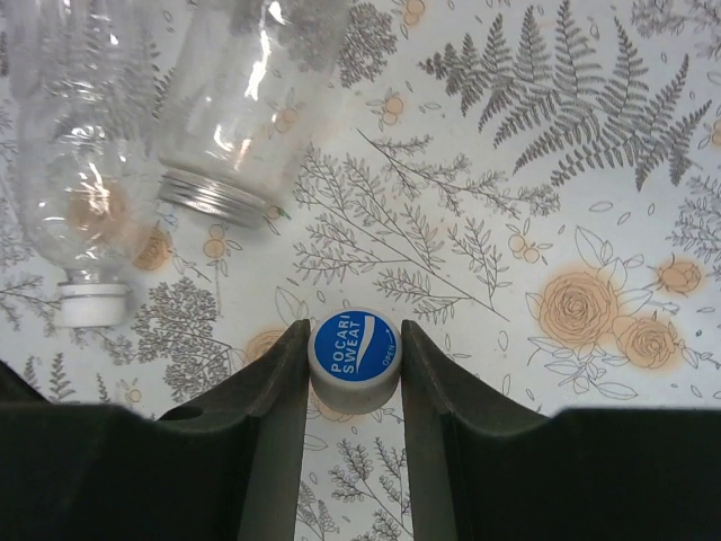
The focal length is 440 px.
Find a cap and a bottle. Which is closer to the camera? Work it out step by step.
Cap: at (354, 346), depth ≈ 13.1 cm
Bottle: at (86, 186), depth ≈ 22.9 cm
Comparison: 13.1 < 22.9
Answer: cap
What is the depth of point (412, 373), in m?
0.113
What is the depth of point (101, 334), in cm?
27.1
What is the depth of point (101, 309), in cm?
22.9
